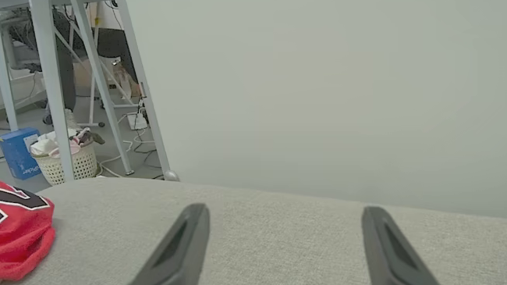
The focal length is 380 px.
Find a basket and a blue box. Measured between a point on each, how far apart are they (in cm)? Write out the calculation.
Basket: pixel (83, 158), depth ≈ 154.4 cm
Blue box: pixel (18, 144), depth ≈ 166.7 cm
Gap in the image plane ≈ 36.1 cm
Depth gap = 166.7 − 154.4 = 12.3 cm
Total distance = √(gap in the image plane² + depth gap²) = √(36.1² + 12.3²) = 38.1 cm
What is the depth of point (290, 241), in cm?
38.2
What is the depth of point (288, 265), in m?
0.345
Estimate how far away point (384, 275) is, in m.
0.086
